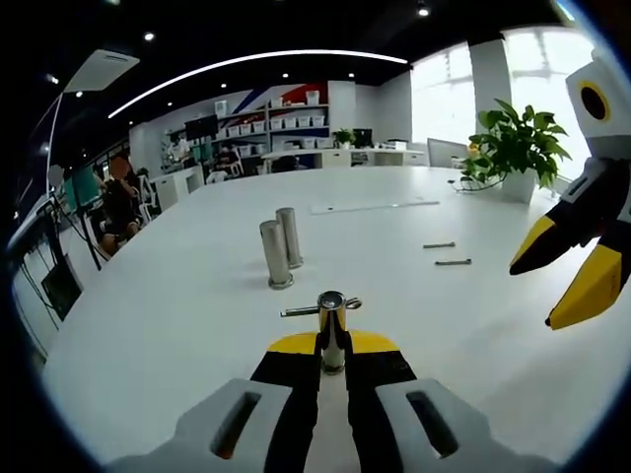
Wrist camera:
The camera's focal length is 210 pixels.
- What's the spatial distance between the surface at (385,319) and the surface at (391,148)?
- roughly 12.8 ft
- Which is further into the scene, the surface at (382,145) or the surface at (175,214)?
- the surface at (382,145)
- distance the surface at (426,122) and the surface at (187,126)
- roughly 14.7 ft
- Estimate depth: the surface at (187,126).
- roughly 9.1 ft
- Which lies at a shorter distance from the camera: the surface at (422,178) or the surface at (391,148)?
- the surface at (422,178)
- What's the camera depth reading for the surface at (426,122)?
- roughly 10.6 ft
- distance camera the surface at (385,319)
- roughly 0.5 ft
